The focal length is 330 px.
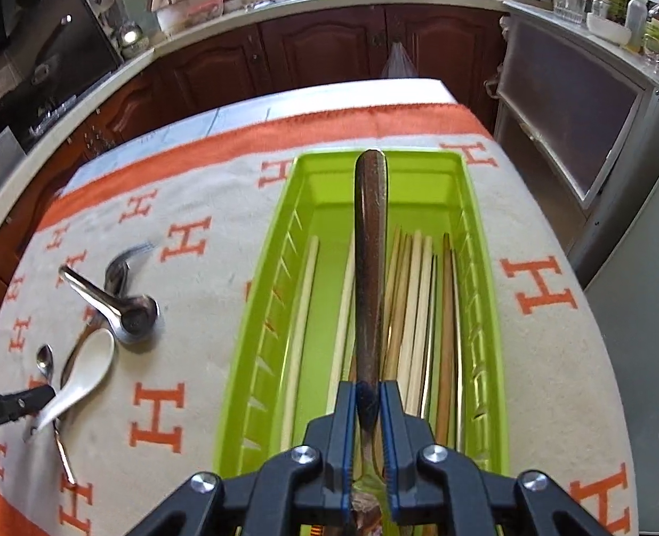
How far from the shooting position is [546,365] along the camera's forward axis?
15.2 centimetres

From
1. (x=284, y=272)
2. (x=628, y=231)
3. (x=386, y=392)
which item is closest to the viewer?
(x=386, y=392)

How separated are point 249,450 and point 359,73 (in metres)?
1.042

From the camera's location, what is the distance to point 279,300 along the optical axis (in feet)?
0.600

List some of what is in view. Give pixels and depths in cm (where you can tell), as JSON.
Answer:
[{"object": "steel spoon", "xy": [369, 257]}, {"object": "green tray", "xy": [258, 311], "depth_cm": 16.0}]

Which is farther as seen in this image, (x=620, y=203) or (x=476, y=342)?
(x=620, y=203)

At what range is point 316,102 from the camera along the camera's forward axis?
1.299 ft

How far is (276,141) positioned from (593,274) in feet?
2.377

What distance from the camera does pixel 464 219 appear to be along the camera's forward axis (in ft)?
0.619

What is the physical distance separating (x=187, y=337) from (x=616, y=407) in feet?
0.926

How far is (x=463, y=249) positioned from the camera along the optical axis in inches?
7.41

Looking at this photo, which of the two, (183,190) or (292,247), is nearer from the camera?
(292,247)

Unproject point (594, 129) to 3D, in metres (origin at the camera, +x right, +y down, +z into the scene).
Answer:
(0.501, -0.297, 0.440)

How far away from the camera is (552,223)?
681mm

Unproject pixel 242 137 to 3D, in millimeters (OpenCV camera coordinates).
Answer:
(-106, -158, 360)

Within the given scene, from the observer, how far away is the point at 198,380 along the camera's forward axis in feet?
0.607

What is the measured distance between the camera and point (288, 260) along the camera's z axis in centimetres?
20.0

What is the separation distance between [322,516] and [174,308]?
20.1 cm
